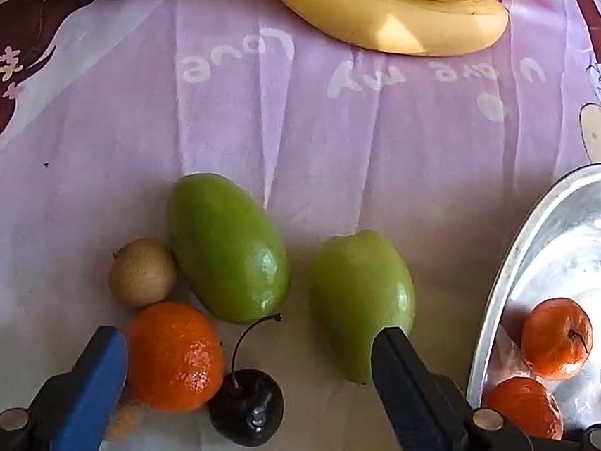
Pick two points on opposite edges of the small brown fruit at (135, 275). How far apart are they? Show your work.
Physical size ≈ 2.4 cm
Edge pixels: (108, 286), (173, 261)
Size in pixels = √((173 - 108)² + (286 - 261)²) = 70 px
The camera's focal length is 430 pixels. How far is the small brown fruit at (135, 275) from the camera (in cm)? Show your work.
Depth = focal length · physical size / size in pixels = 430 · 2.4 / 70 = 14.7 cm
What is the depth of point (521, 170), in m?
0.184
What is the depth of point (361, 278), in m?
0.139
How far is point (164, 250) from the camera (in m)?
0.146
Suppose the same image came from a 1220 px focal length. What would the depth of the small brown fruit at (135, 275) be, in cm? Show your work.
Depth = focal length · physical size / size in pixels = 1220 · 2.4 / 70 = 41.8 cm
